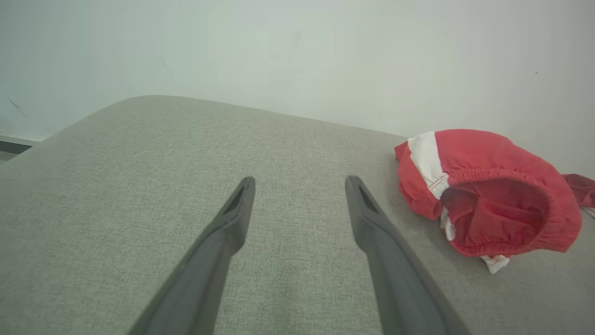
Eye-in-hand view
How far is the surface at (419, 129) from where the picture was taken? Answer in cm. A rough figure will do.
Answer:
It's about 66 centimetres away.
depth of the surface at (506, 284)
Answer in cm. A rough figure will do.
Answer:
Roughly 21 centimetres from the viewpoint.
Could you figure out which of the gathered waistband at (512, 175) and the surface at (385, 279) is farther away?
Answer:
The gathered waistband at (512, 175) is the more distant one.
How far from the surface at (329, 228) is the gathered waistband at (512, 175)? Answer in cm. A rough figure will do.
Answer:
Just about 16 centimetres.
